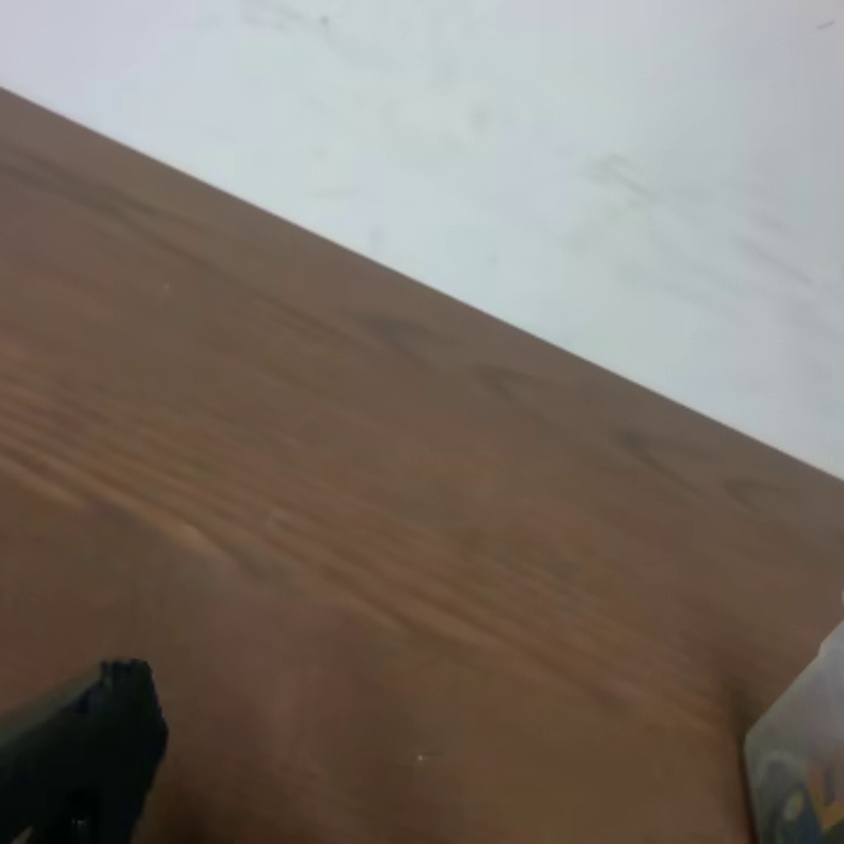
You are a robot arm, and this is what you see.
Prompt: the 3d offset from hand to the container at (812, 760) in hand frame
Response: right: 12.4 centimetres, then down: 18.1 centimetres, then forward: 14.1 centimetres

